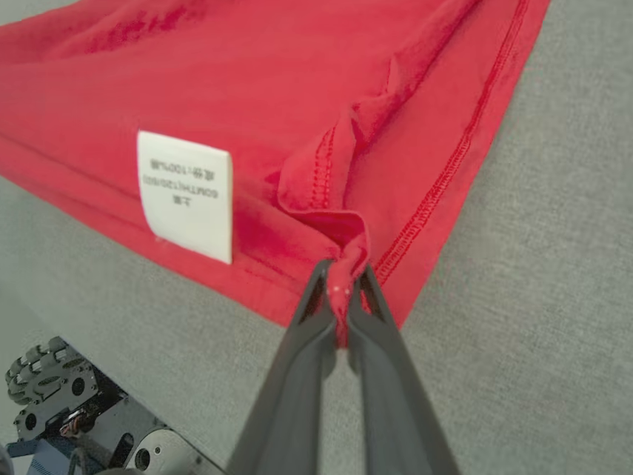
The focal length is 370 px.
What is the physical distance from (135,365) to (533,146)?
29.0 cm

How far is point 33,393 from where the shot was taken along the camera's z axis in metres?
0.55

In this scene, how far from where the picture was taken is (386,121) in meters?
0.21

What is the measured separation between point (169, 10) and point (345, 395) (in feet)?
0.98

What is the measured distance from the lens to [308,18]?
0.26m

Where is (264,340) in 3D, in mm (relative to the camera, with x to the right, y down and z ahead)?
(-31, 62, 224)

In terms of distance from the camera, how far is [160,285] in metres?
0.26

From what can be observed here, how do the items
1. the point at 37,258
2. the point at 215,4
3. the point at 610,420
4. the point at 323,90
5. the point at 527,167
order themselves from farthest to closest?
the point at 37,258 > the point at 215,4 > the point at 323,90 > the point at 527,167 > the point at 610,420

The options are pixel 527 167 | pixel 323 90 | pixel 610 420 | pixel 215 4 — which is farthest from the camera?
pixel 215 4

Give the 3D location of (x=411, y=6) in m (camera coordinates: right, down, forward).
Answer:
(0.064, -0.155, 0.241)

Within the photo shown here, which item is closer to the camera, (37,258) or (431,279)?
(431,279)

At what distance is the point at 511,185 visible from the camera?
0.20m

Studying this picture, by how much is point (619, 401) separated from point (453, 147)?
0.14 meters

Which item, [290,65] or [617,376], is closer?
[617,376]

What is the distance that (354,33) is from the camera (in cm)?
24.3

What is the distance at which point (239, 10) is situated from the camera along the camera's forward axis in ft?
0.92

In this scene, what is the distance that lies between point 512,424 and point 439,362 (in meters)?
0.04

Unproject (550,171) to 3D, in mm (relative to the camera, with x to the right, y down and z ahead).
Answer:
(126, -36, 191)

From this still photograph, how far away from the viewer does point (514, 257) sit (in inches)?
7.33

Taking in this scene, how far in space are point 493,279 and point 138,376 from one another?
238 millimetres

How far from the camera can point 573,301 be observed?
17.3cm

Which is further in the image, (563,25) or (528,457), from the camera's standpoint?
(563,25)

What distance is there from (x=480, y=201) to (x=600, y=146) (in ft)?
0.22
